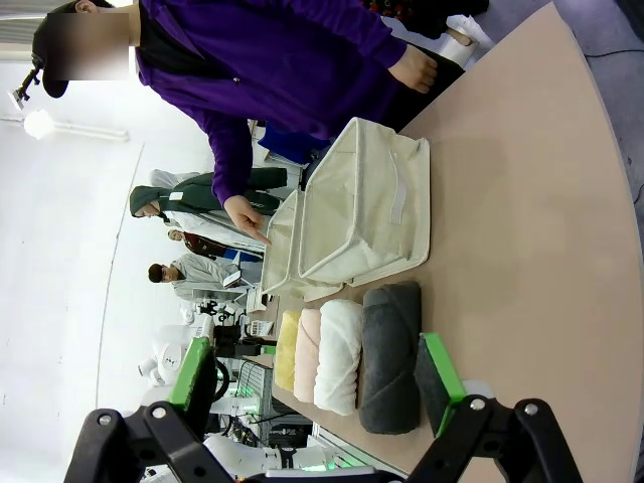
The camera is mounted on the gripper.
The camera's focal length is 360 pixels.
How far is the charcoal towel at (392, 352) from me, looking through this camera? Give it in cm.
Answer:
47.8
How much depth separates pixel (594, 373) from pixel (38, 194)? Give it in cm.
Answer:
434.0
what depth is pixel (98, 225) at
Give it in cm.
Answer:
503.3
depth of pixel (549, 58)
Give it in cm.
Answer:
34.5
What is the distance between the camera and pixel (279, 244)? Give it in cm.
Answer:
103.2
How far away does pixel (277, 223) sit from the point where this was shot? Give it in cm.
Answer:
102.4
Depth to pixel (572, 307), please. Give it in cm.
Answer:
29.2
